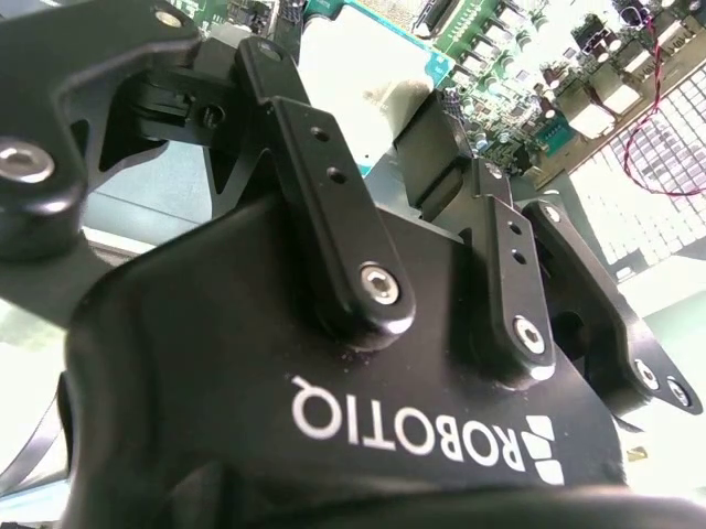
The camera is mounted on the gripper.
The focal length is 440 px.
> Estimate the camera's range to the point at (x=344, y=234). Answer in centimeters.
The point at (x=344, y=234) sits about 7.5 centimeters away.
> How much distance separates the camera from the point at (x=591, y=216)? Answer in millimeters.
The camera is 270 millimeters from the point at (x=591, y=216).
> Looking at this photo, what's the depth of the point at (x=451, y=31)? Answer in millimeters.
252 millimeters, roughly.
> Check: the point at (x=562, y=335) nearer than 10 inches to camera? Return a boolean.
True
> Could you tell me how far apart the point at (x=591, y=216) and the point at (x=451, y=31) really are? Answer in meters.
approx 0.141 meters
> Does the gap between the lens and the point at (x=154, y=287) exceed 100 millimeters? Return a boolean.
False
